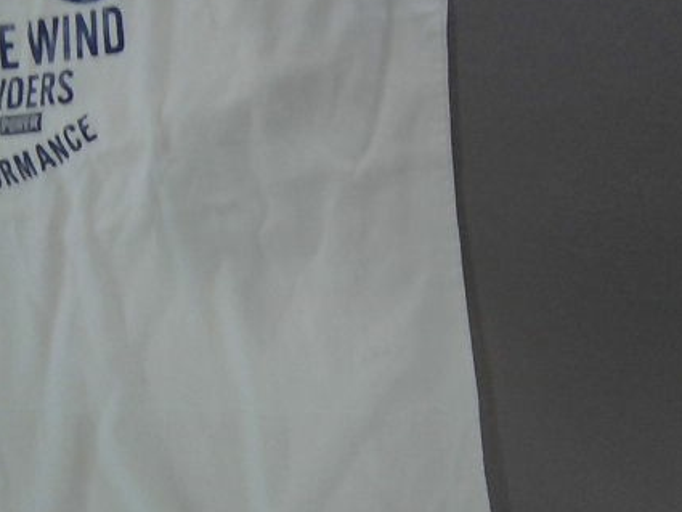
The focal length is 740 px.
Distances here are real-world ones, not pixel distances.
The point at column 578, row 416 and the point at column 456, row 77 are 110 mm apart.
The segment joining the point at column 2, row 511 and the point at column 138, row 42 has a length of 186 mm.
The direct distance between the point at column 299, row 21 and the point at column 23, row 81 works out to 110 mm.
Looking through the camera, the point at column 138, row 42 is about 256 mm away.
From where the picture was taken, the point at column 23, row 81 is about 273 mm away.
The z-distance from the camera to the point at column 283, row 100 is 242 mm.
